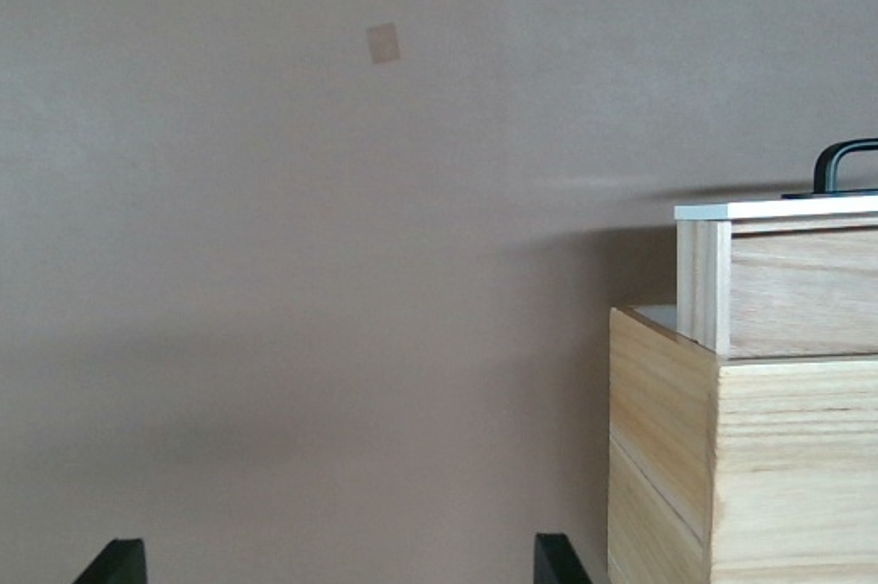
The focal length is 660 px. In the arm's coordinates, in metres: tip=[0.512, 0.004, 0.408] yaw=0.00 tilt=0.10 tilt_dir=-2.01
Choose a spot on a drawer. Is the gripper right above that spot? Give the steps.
Drawer: at (809, 277)
Going straight down, the gripper lands at: (392, 291)
Error right in the image: about 0.248 m
Error up in the image: about 0.033 m
Image right, in the arm's axes = (cos(yaw), sin(yaw)) = (cos(0.00), sin(0.00)) = (1.000, 0.000)
Image up, in the arm's axes = (-sin(yaw), cos(yaw)) = (0.000, 1.000)
Move = error right * image right + error up * image up = 0.248 * (1.000, 0.000) + 0.033 * (0.000, 1.000) = (0.248, 0.033) m
New position = tip + move = (0.512, 0.004) + (0.248, 0.033) = (0.760, 0.037) m
Distance to move = sqrt(0.248^2 + 0.033^2) = 0.250 m
Lined up (within 0.02 m)? 0.250 >= 0.02, so no
